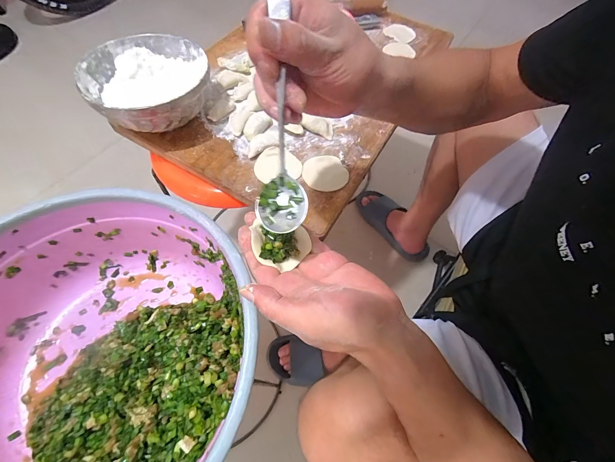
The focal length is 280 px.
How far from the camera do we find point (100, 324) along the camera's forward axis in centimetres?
32.0

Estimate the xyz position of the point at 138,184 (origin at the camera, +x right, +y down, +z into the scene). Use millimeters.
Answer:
(-698, -192, 1168)

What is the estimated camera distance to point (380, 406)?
265 mm

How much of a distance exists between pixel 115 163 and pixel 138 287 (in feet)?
3.255

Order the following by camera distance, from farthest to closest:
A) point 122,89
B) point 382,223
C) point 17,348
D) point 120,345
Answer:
1. point 382,223
2. point 122,89
3. point 17,348
4. point 120,345

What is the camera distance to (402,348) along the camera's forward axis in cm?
20.7

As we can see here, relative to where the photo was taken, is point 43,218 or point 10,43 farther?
point 10,43

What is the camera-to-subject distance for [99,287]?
1.112ft

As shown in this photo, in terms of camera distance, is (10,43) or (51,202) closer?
(51,202)

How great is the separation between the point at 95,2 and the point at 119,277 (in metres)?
1.885

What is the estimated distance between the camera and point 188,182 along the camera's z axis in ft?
1.399

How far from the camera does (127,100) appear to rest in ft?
1.352

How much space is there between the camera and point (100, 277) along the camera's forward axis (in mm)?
342

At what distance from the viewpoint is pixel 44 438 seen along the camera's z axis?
25.3cm

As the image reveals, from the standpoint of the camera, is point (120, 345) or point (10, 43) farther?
point (10, 43)

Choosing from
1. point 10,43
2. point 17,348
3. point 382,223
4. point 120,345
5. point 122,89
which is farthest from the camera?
point 10,43

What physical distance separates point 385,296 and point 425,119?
0.223 m

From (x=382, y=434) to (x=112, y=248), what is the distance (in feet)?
1.142

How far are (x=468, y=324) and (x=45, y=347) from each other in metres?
0.552

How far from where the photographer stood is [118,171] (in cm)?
111.7

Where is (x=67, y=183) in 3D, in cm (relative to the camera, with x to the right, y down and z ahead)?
(-86.4, -17.0, 101.7)

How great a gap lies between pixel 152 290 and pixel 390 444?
11.83 inches

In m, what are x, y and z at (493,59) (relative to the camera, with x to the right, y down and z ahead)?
(0.220, -0.202, 0.333)
